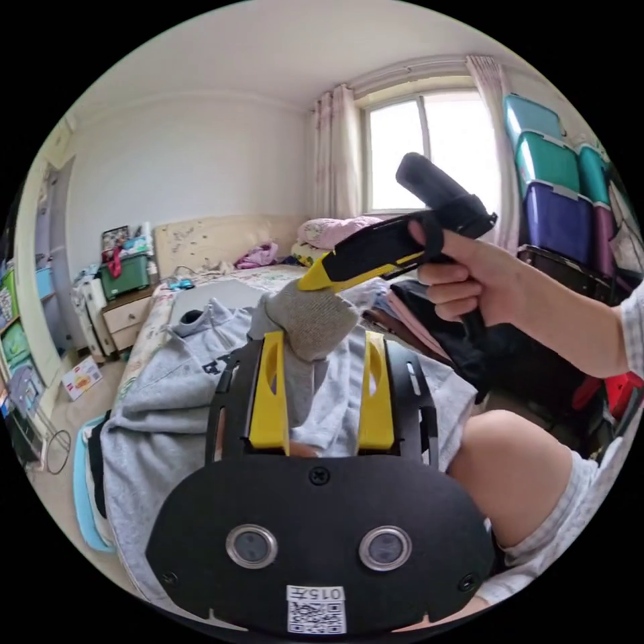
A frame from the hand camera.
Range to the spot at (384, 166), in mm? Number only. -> 1959
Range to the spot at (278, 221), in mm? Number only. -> 2678
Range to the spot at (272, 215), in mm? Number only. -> 2605
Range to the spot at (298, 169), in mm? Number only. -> 2494
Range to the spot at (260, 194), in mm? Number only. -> 2365
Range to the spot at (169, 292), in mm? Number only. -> 1384
